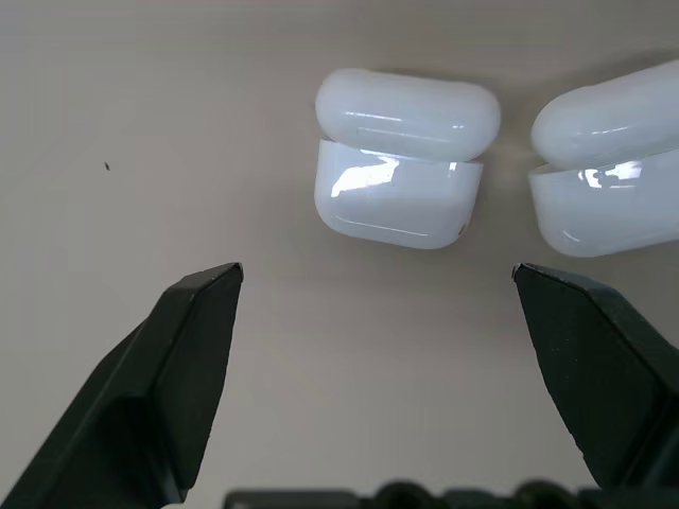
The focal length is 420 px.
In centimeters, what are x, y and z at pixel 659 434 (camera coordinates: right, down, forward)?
(4.7, 2.6, 6.0)

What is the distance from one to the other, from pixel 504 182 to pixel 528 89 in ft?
0.09

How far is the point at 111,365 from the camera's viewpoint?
64mm

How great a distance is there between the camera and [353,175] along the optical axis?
0.392 feet

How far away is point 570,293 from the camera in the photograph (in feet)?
0.26

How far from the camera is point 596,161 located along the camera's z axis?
10.2 centimetres

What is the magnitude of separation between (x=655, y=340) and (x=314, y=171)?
0.10m

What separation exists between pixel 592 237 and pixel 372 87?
7.0 centimetres

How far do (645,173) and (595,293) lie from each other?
0.160 ft

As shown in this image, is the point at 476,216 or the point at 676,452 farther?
the point at 476,216

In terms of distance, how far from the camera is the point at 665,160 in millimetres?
100

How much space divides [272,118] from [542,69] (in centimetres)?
7.9

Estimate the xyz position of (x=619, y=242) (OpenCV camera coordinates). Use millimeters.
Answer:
(73, -4, 109)

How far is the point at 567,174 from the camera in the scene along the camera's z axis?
0.352 ft

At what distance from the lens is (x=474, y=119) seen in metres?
0.10

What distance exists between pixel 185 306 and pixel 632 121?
0.10 m

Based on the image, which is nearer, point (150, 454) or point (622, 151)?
point (150, 454)

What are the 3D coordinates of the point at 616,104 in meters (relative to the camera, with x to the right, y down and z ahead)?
(0.065, -0.036, 0.097)

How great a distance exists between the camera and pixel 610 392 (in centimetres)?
6.9

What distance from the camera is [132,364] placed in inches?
2.46

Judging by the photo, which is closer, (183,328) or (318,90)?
(183,328)
